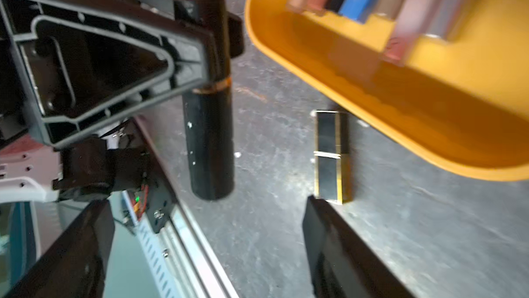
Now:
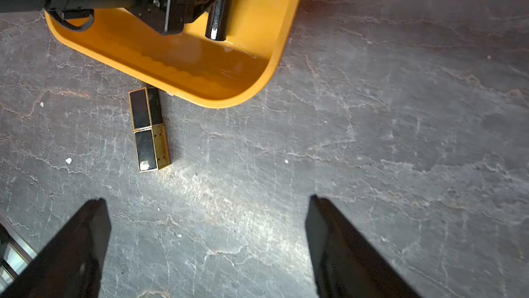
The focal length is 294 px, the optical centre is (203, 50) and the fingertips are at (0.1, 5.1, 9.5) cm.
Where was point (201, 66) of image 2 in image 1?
[415, 104]
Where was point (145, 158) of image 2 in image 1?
[327, 186]
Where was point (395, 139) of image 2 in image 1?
out of view
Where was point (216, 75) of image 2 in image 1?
[439, 121]
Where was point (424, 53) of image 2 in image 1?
out of view
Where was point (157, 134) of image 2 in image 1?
[342, 165]
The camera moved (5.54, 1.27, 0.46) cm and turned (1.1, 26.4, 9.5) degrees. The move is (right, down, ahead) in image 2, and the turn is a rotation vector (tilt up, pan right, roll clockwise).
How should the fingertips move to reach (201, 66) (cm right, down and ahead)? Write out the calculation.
In image 1: (415, 104)
Lens distortion: small
With the camera's turn undone = (415, 104) rotated by (-1.1, -26.4, -9.5) degrees = (257, 80)
Shift in x = 257 - 201 = 56 px
Pixels from centre = 257 - 203 = 54 px
Depth = (focal length * move right - pixels from centre * move ahead) / shift = (294 * 5.54 - 54 * 0.46) / 56 = (1628.76 - 24.84) / 56 = 1603.92 / 56 = 28.6 cm
Right of the camera: about -0.2 cm
Down from the camera: about 1.4 cm
Offset = (right, down, depth) - fingertips = (-0.2, 1.4, 28.6) - (0.1, 5.1, 9.5) = (-0.3, -3.7, 19.1) cm
Would closing now pinch that exact spot? no
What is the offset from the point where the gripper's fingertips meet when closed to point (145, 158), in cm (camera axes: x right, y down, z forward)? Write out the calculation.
In image 1: (327, 186)
Lens distortion: small
With the camera's turn undone = (327, 186) rotated by (-1.1, -26.4, -9.5) degrees = (205, 170)
Shift in x = 205 - 145 = 60 px
Pixels from centre = 205 - 203 = 2 px
Depth = (focal length * move right - pixels from centre * move ahead) / shift = (294 * 5.54 - 2 * 0.46) / 60 = (1628.76 - 0.92) / 60 = 1627.84 / 60 = 27.1 cm
Right of the camera: about -5.4 cm
Down from the camera: about 9.3 cm
Offset = (right, down, depth) - fingertips = (-5.4, 9.3, 27.1) - (0.1, 5.1, 9.5) = (-5.5, 4.2, 17.6) cm
Would closing now pinch that exact spot? no
